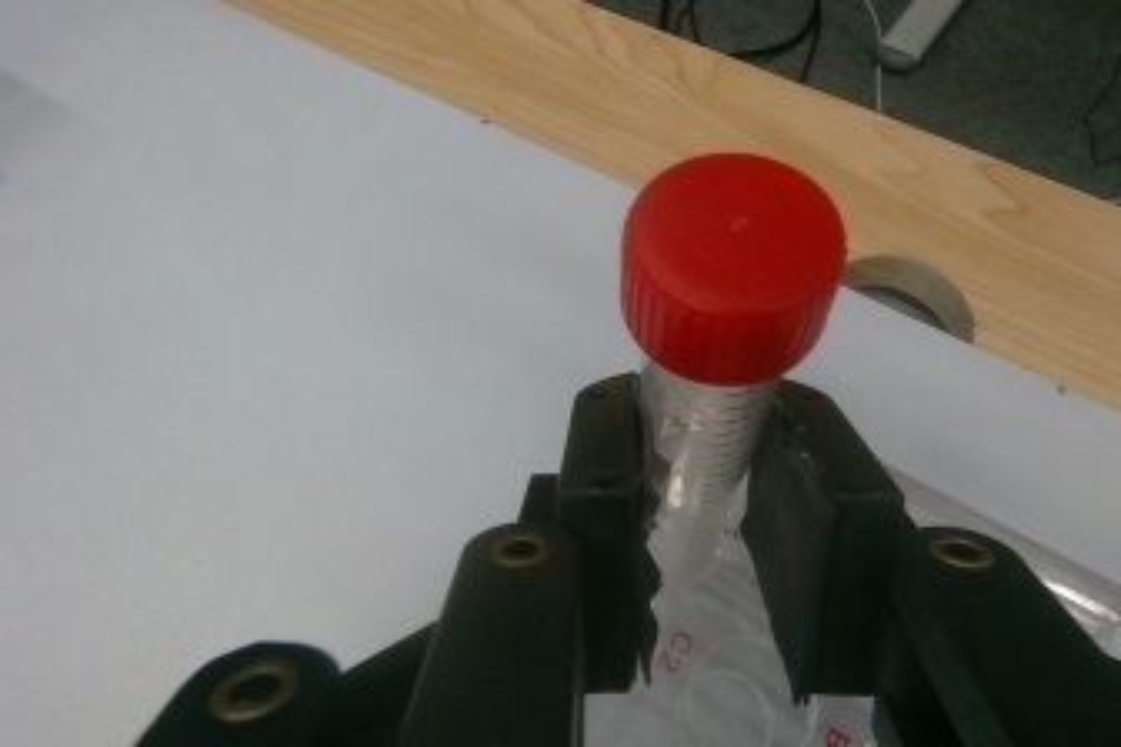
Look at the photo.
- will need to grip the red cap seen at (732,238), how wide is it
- roughly 16 millimeters
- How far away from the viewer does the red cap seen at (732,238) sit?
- roughly 54 millimeters
